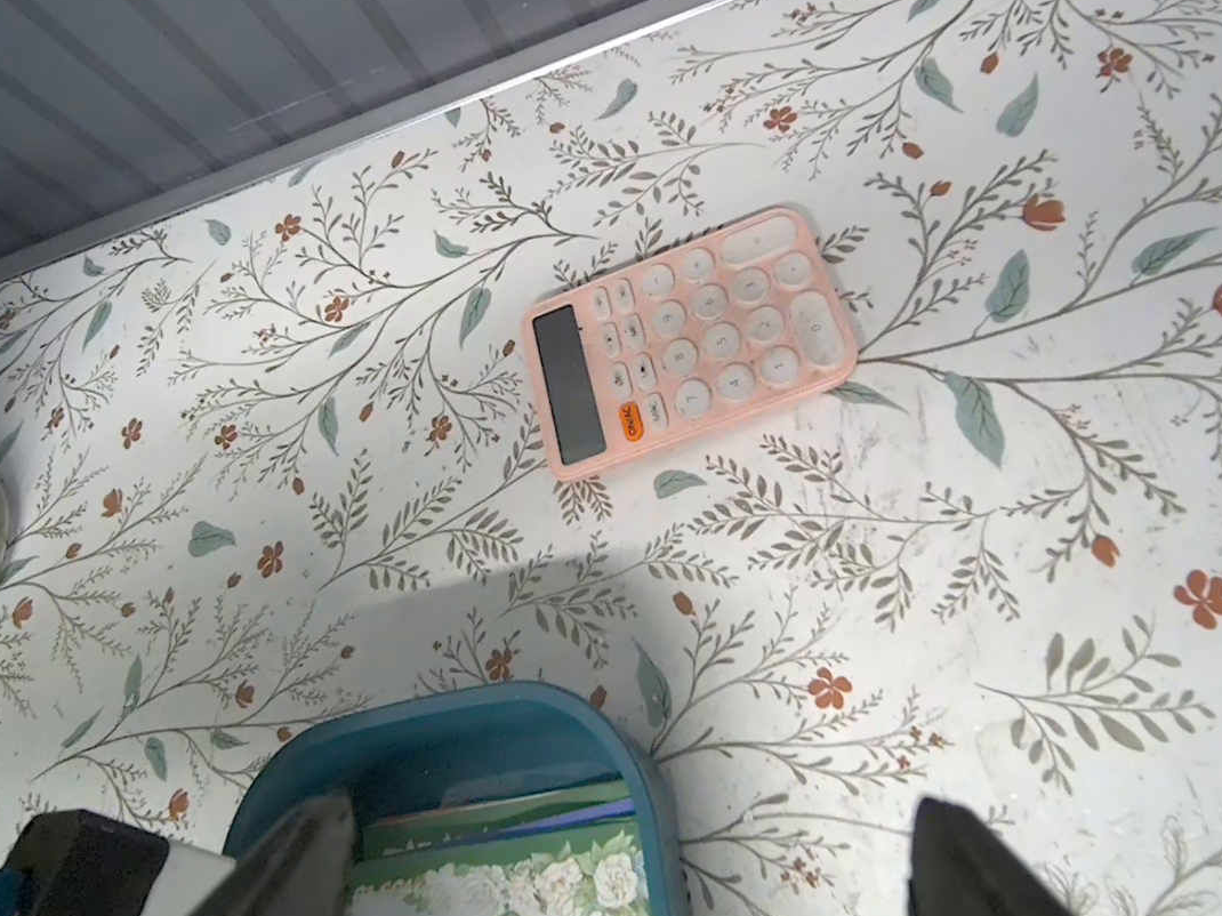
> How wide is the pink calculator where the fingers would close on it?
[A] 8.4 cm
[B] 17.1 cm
A
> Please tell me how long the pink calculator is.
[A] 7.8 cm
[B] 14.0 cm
B
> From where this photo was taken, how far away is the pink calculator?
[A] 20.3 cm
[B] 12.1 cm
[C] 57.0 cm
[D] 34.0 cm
D
